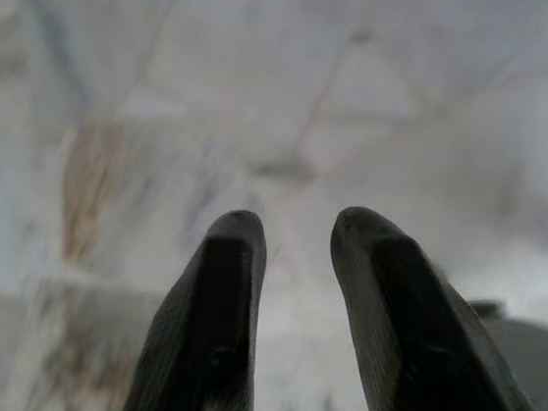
The camera is separated from the point at 6,142 by 85 cm.
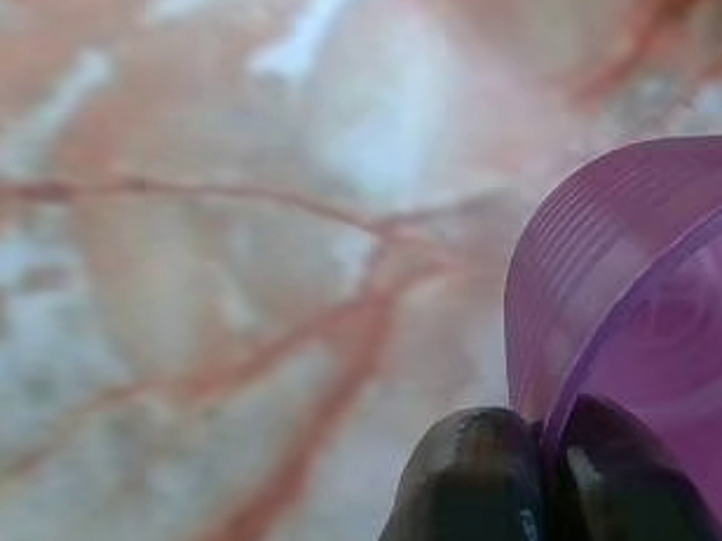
The camera is separated from the point at 294,233 by 21 cm.
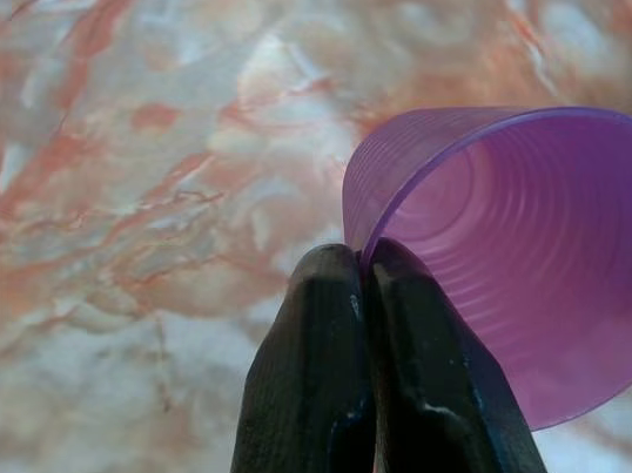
The camera is separated from the point at 214,427 by 21 cm.
